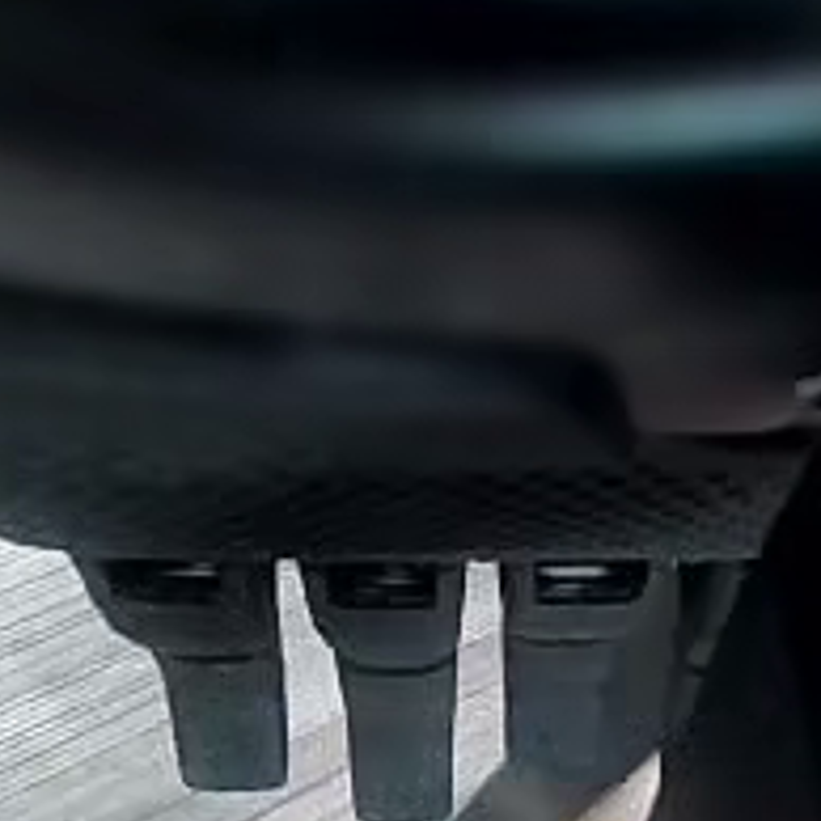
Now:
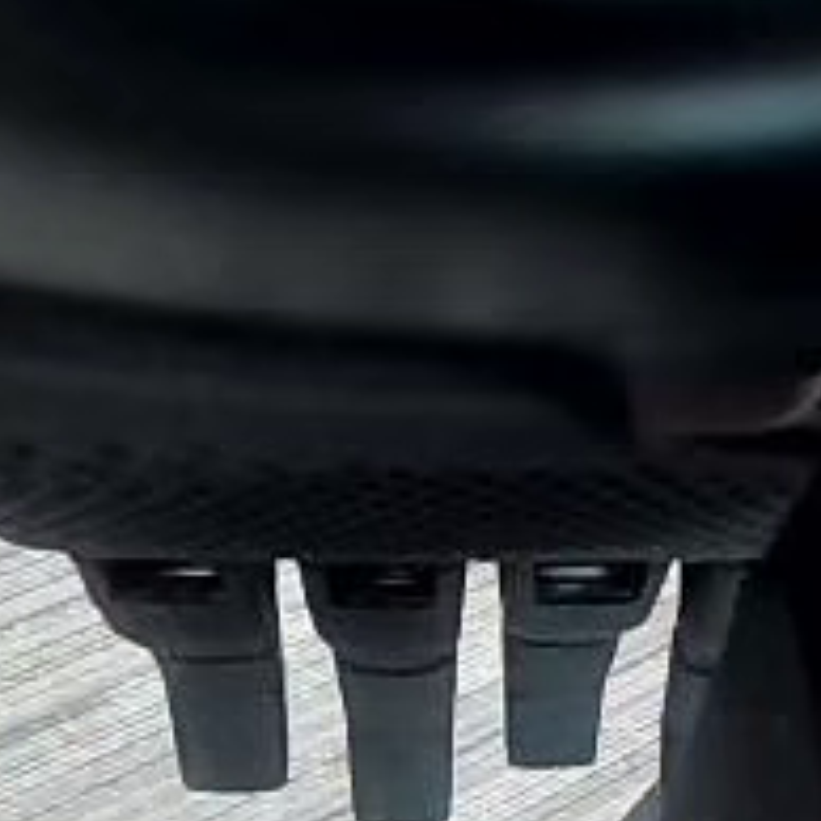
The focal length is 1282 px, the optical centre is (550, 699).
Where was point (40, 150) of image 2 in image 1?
on the gripper
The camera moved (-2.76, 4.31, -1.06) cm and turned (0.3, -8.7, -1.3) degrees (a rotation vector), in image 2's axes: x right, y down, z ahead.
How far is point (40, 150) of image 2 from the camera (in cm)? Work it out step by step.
Same point in image 1: it moves with the camera, so can't triangulate
Estimated depth ~ 5.3 cm
